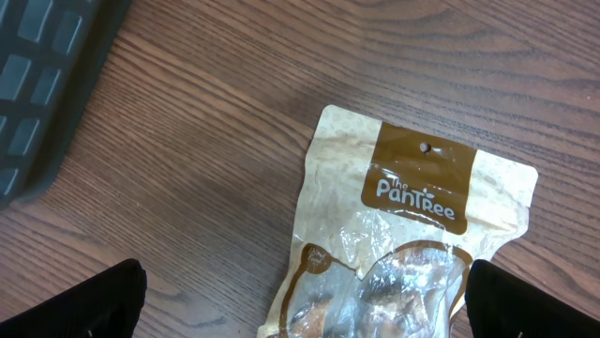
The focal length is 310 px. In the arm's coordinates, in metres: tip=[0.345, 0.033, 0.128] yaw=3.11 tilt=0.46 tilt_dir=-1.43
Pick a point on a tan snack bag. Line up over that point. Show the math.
Tan snack bag: pixel (415, 202)
Where the gripper would land: (313, 217)
Error right in the picture ≈ 0.068 m
Error up in the picture ≈ 0.013 m
Picture right, in the arm's axes = (cos(yaw), sin(yaw)) = (cos(3.11), sin(3.11)) = (-1.000, 0.032)
Picture up, in the arm's axes = (-sin(yaw), cos(yaw)) = (-0.032, -1.000)
Move = error right × picture right + error up × picture up = 0.068 × (-1.000, 0.032) + 0.013 × (-0.032, -1.000) = (-0.068, -0.011) m
Target = tip + move = (0.345, 0.033) + (-0.068, -0.011) = (0.277, 0.022) m
Length of the move = √((-0.068)² + (-0.011)²) = 0.069 m
Lined up before the move (within 0.02 m)? 0.069 ≥ 0.02, so no
